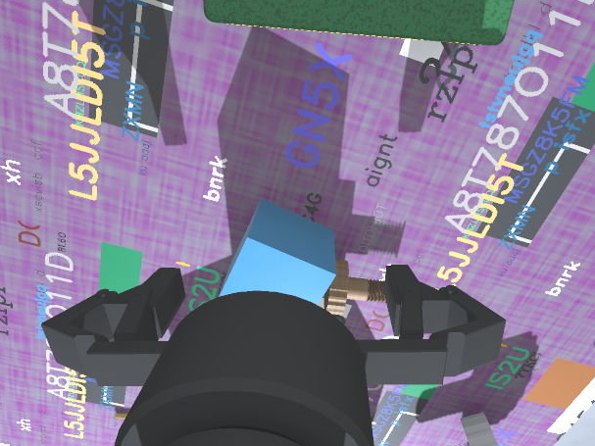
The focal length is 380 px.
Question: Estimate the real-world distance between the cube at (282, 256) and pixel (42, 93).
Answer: about 13.2 cm

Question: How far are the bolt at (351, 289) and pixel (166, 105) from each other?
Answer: about 12.6 cm

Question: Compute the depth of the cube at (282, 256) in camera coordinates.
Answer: about 16.2 cm

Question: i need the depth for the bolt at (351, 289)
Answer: about 19.5 cm

